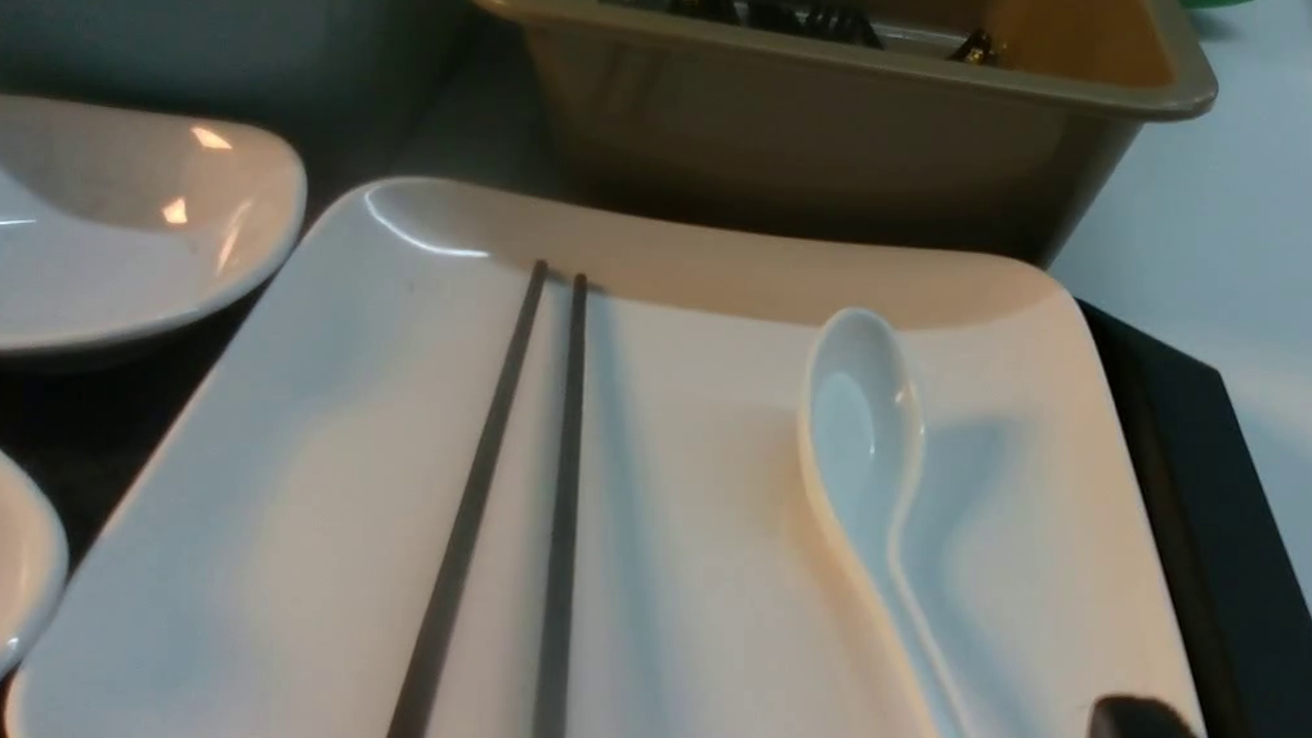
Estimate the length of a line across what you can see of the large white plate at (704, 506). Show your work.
Real span: about 24.7 cm
Opposite edges: (124, 500), (1183, 653)
Span in the image = sqrt((1183 - 124)^2 + (653 - 500)^2) = 1070 px
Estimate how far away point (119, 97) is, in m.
0.367
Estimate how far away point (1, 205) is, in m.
0.349
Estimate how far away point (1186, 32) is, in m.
0.391
